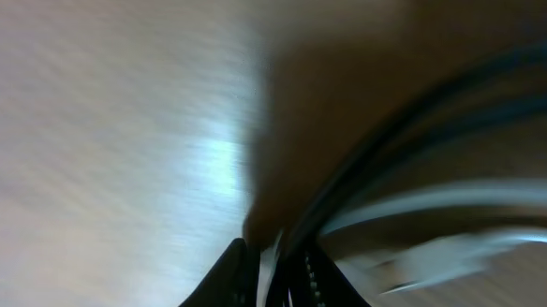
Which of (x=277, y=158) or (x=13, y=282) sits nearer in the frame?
(x=277, y=158)

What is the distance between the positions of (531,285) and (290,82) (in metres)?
0.085

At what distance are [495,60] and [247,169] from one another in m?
0.065

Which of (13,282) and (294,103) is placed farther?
(13,282)

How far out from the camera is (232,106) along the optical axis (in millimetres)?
81

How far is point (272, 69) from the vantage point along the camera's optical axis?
7.5 centimetres

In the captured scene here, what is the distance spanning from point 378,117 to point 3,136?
120 mm

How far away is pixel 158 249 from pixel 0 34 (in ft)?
0.265

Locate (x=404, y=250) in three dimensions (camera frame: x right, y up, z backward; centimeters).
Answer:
(3.6, -2.7, -8.4)

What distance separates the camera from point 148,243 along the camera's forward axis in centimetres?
10.7

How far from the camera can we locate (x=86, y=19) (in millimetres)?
80

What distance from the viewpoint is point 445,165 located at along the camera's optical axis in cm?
7.2

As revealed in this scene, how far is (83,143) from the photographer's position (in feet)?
0.316

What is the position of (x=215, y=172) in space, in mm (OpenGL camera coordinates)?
(-17, -6, -90)

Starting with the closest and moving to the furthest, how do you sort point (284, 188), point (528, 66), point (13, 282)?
point (528, 66)
point (284, 188)
point (13, 282)

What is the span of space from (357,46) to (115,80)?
0.066 meters

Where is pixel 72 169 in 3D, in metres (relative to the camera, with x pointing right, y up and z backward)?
(-0.067, -0.005, -0.101)

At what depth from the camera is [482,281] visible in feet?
0.275

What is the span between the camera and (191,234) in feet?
0.333

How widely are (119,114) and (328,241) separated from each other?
0.072m

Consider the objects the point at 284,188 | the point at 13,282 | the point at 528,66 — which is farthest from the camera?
the point at 13,282

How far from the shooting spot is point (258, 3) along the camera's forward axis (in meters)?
0.070

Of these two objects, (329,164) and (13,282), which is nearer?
(329,164)
